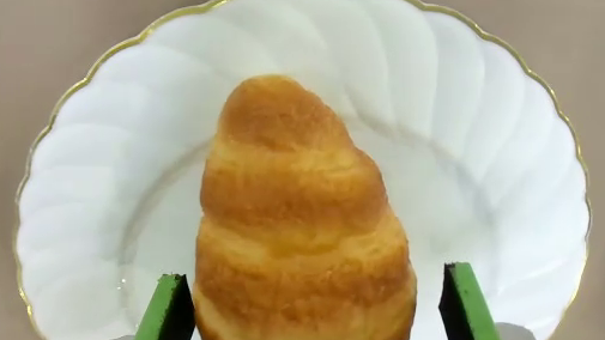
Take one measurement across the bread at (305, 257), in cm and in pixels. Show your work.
Physical size ≈ 5.7 cm
Opposite edges: (197, 250), (410, 265)
Size in the image = √((410 − 197)² + (265 − 250)²) = 214 px
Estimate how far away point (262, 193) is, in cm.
10.0
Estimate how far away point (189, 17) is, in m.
0.105
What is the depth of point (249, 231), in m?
0.103
